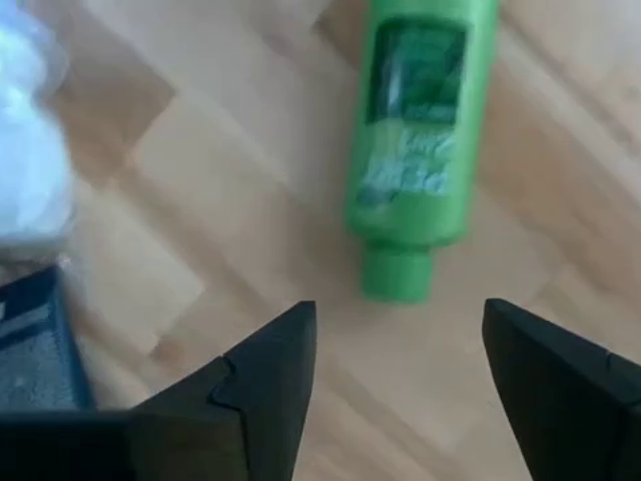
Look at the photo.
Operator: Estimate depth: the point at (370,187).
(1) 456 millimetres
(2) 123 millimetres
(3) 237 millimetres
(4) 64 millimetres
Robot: (2)
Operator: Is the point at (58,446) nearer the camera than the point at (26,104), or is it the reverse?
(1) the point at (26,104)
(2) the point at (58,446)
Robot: (2)
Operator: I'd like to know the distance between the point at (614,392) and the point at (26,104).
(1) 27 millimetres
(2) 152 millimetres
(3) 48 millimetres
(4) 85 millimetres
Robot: (2)
